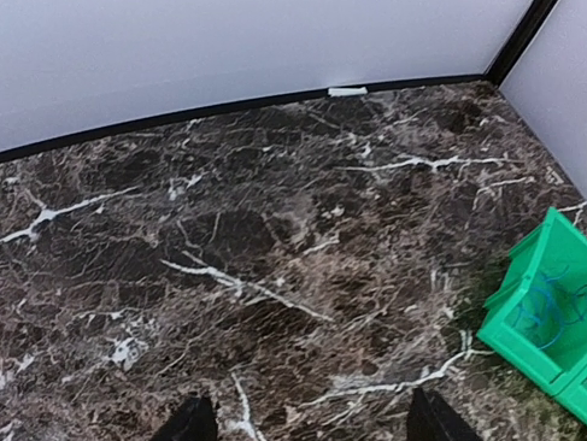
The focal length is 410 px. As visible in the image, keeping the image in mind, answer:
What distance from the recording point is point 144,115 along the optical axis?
0.48 meters

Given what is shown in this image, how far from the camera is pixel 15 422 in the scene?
26.3 centimetres

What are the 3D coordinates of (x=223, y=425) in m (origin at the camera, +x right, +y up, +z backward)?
(-0.058, -0.169, -0.310)

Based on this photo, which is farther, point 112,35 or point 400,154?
point 400,154

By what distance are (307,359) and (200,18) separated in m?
0.36

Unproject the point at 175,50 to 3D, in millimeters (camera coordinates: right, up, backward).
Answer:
(-132, 187, -419)

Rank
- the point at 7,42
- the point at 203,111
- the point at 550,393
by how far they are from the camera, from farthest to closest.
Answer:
the point at 203,111
the point at 550,393
the point at 7,42

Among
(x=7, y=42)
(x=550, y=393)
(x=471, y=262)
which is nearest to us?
(x=7, y=42)

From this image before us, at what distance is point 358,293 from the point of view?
1.322 ft

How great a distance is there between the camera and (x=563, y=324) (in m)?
0.42

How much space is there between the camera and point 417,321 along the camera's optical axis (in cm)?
40.1

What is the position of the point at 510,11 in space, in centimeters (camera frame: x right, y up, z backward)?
(38.6, 36.8, -59.9)

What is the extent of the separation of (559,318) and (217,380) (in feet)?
1.34

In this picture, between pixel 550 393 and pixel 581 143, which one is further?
pixel 581 143

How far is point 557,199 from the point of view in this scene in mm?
562

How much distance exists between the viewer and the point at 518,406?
36.8cm

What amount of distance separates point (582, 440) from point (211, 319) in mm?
443

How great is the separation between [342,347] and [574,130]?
61.7 centimetres

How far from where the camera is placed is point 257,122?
0.49m

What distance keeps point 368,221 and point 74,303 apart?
314 mm

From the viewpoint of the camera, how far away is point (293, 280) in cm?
39.7

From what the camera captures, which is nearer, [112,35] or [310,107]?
[112,35]

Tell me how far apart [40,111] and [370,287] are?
40.7 cm
